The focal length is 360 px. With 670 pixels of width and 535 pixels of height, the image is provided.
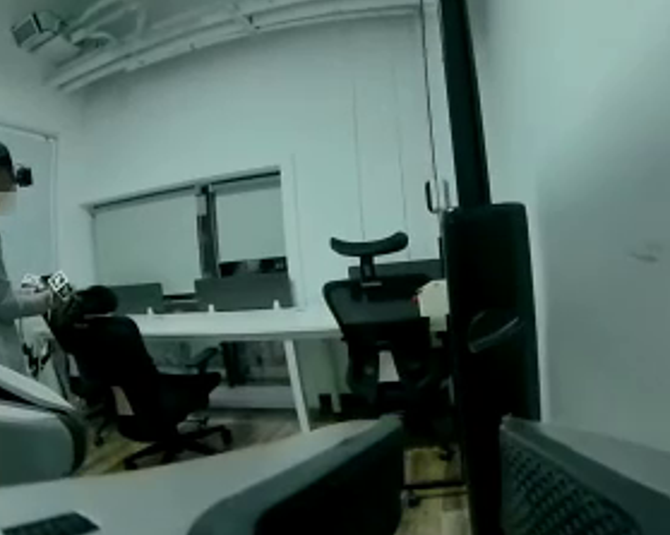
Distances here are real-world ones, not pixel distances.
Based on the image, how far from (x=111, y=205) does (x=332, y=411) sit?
9.130 feet

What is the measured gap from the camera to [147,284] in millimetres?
3105

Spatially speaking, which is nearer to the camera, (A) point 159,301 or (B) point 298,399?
(B) point 298,399

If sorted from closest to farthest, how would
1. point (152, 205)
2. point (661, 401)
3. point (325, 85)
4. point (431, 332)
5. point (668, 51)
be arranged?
point (668, 51) < point (661, 401) < point (431, 332) < point (325, 85) < point (152, 205)

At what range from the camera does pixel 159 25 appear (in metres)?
2.59

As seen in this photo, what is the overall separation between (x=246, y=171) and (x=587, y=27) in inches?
99.80

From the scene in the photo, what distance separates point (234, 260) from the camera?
117.29 inches

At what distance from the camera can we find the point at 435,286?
1.23 metres

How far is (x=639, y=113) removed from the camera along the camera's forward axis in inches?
19.25

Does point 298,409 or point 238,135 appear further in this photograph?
point 238,135

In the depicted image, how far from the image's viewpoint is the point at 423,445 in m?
1.86

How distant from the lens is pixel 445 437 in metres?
1.82

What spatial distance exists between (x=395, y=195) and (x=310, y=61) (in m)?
1.26

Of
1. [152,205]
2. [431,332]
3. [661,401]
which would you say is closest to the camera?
[661,401]

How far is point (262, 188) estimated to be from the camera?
2850 millimetres

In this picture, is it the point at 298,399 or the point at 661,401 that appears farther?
the point at 298,399

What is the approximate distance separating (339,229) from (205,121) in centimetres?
149.7

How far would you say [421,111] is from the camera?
7.701ft

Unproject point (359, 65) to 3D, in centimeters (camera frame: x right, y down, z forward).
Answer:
(11.5, -148.4, 248.0)

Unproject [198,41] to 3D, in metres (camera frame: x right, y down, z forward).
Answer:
(-1.166, -1.718, 2.624)

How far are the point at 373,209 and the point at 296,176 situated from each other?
0.64m

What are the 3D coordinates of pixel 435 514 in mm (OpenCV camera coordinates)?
(356, 1035, 1323)

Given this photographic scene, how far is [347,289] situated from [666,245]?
4.633 ft
